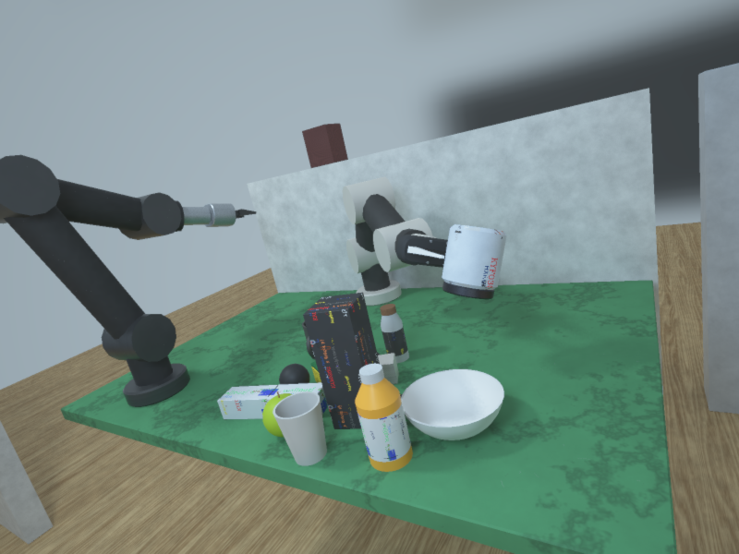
**Question:** From where the camera is, is the bottle @ (393, 332) the more distant one compared to the jar @ (473, 261)?
**Answer:** yes

**Question:** What's the distance to the box @ (341, 352) from the camera position? Reply in plain English.
**Answer:** The box @ (341, 352) appears at a camera distance of 0.617 m.

**Question:** Do you think point (364, 355) or point (127, 348) is closer to the camera? Reply in plain English.
**Answer:** Of point (364, 355) and point (127, 348), nearest the camera position is point (364, 355).

**Question:** I'd like the distance from the camera to point (277, 440). Reply in plain English.
**Answer:** The estimated depth of point (277, 440) from the camera is 0.668 m.

**Question:** Verify: point (23, 229) has smaller depth from the camera than point (451, 438).
**Answer:** no

